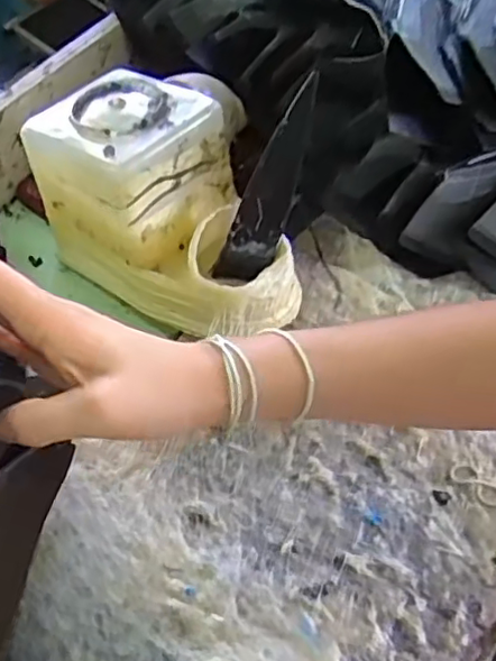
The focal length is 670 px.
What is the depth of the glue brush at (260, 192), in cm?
43.9
